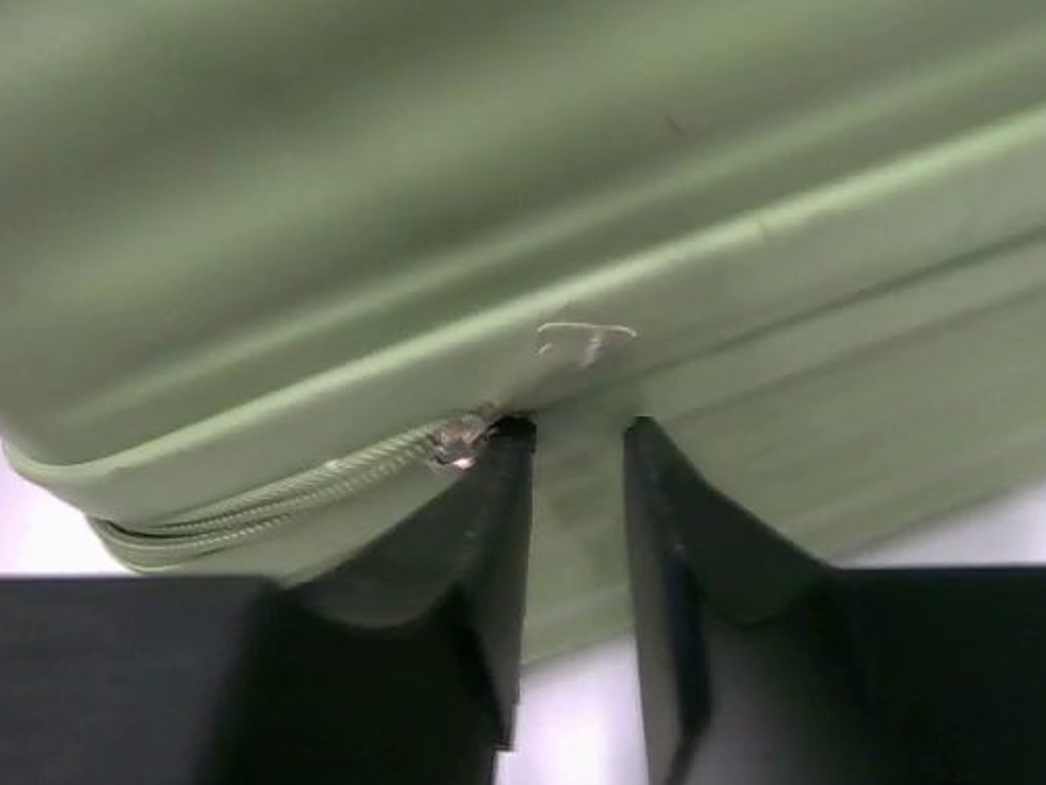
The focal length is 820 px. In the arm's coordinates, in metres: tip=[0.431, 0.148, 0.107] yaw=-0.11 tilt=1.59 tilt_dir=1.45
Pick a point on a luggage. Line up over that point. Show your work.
Luggage: pixel (815, 123)
Going straight down, the gripper lands at: (577, 437)
Error right in the picture ~ 0.053 m
Error up in the picture ~ 0.022 m
Picture right, in the arm's axes = (cos(yaw), sin(yaw)) = (cos(-0.11), sin(-0.11)) = (0.994, -0.110)
Picture up, in the arm's axes = (-sin(yaw), cos(yaw)) = (0.110, 0.994)
Move = error right * picture right + error up * picture up = 0.053 * (0.994, -0.110) + 0.022 * (0.110, 0.994) = (0.055, 0.016) m
Target = tip + move = (0.431, 0.148) + (0.055, 0.016) = (0.486, 0.164) m
Length of the move = sqrt(0.055**2 + 0.016**2) = 0.057 m
Lined up before moving (within 0.02 m)? 0.057 >= 0.02, so no
